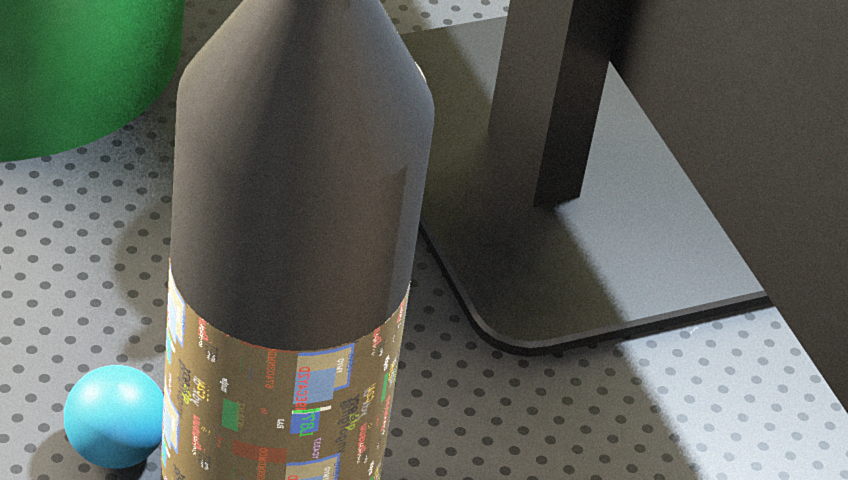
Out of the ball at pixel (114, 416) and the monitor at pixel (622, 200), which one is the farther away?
The monitor.

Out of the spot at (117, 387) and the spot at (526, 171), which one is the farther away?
The spot at (526, 171).

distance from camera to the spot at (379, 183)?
74.5cm.

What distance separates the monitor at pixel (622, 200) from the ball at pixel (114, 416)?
29.1cm.

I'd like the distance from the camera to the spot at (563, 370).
100.9cm.

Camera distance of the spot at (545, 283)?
103.3cm.

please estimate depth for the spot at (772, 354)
103.0cm.

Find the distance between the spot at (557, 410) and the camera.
99.1cm.

